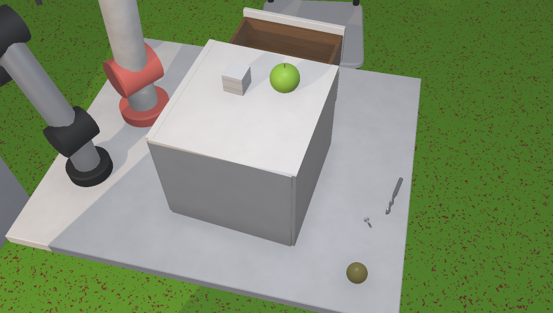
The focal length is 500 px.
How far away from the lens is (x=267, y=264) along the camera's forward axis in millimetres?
1045

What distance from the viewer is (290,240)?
1.048 metres

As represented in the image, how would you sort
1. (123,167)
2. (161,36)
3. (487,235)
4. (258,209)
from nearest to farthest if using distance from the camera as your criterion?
(258,209) < (123,167) < (487,235) < (161,36)

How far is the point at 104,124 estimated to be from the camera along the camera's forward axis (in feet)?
4.263

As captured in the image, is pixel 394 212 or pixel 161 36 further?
pixel 161 36

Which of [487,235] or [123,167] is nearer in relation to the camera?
[123,167]

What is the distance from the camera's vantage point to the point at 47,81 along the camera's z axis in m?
1.018

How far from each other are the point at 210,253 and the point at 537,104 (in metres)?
2.039

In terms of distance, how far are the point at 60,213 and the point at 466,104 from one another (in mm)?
1986

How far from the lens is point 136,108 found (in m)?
1.271

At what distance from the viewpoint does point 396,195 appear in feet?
3.738

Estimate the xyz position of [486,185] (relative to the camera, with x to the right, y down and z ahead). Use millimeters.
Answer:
(906, 125, 2162)

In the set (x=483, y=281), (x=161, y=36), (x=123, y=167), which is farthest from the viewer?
(x=161, y=36)

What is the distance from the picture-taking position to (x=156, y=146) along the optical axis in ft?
3.082

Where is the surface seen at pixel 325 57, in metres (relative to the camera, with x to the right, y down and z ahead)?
(0.120, -0.243, 1.221)

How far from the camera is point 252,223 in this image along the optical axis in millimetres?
1046

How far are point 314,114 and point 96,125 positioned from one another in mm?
486

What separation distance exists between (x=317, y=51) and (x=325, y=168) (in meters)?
0.286

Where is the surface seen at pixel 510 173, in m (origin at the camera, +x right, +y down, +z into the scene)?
(1.031, 0.073, 2.200)

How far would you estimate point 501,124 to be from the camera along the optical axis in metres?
2.379

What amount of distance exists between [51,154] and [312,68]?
169.6 cm

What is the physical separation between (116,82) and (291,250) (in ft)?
1.887
